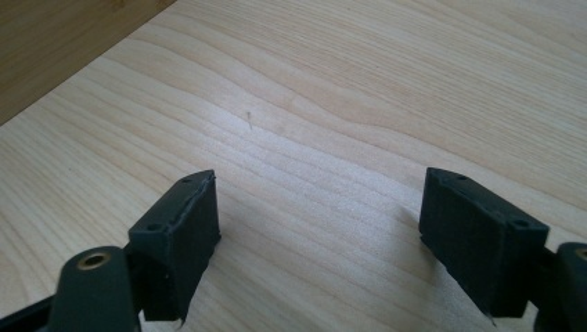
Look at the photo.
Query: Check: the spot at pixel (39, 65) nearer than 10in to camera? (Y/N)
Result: Y
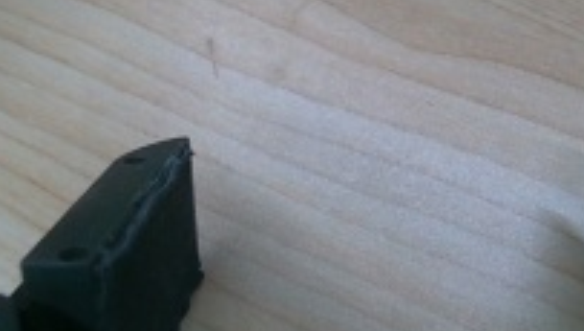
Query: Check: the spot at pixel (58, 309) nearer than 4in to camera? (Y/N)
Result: Y
